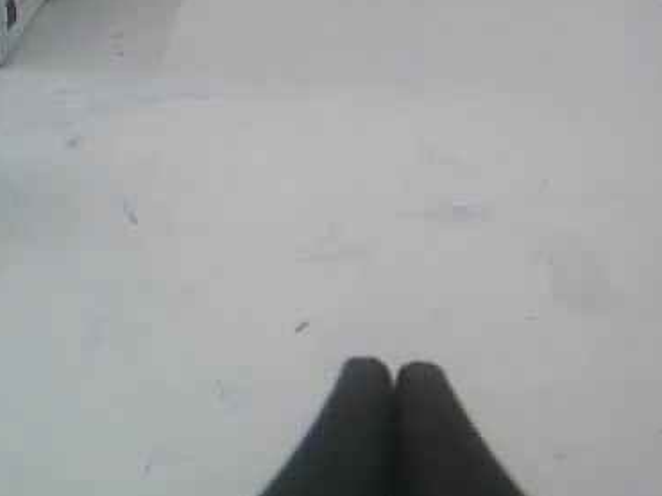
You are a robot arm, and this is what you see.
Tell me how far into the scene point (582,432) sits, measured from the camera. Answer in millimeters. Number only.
292
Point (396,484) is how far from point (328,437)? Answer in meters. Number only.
0.009
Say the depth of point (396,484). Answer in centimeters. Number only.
9.7
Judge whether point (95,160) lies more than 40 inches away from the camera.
Nope.
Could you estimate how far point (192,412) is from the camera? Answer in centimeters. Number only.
29.8
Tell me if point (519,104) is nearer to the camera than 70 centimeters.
Yep.
